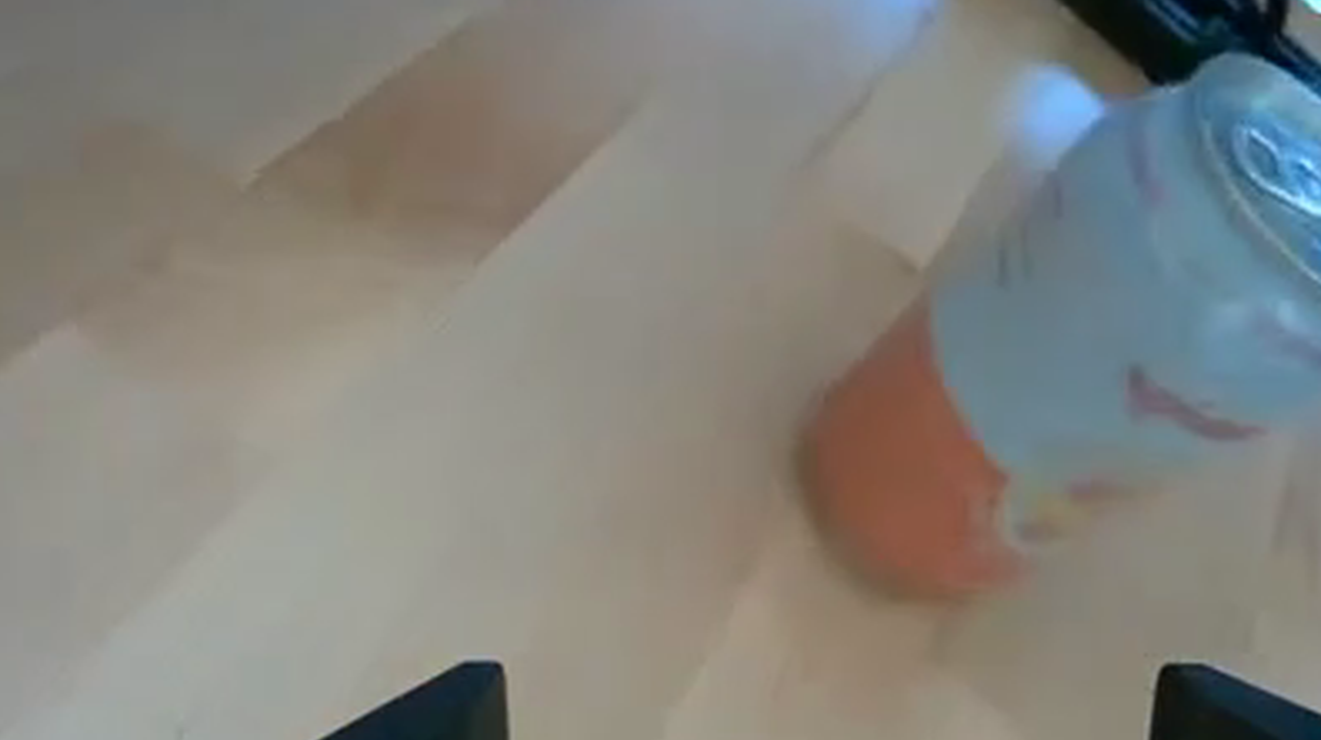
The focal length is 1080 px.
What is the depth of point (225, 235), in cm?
22.5
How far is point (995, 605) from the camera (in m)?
0.276
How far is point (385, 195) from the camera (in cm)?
24.7
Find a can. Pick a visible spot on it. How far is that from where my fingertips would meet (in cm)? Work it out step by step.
Where the fingertips would meet: pixel (827, 706), depth ≈ 11.0 cm
Can: pixel (1115, 328), depth ≈ 19.1 cm
Forward = object depth - fingertip depth = 19.1 - 11.0 = 8.1 cm
Right of the fingertips ≈ 5.9 cm
Down from the fingertips ≈ -5.3 cm
Distance = √(forward² + right² + down²) = √(8.1² + 5.9² + (-5.3)²) = 11.3 cm
